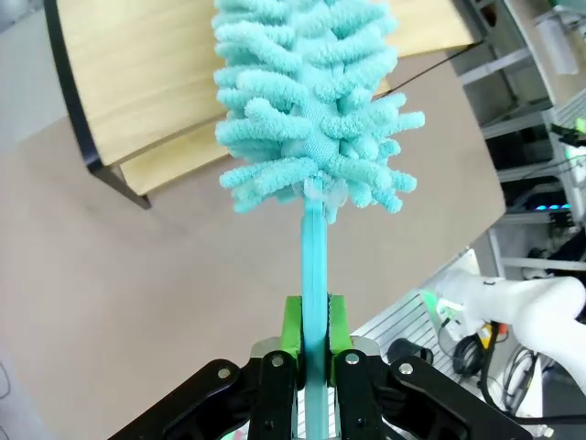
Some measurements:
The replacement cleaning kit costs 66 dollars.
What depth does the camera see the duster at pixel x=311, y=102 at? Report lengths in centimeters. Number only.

10.9

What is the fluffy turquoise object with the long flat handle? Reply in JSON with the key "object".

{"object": "duster"}

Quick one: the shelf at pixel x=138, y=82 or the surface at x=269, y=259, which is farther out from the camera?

surface at x=269, y=259

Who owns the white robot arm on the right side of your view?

I can't tell from the photo who owns it.

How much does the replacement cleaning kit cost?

66 dollars

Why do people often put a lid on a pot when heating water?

A lid keeps heat and steam in, so the water boils faster.

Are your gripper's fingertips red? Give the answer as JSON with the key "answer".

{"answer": "no"}

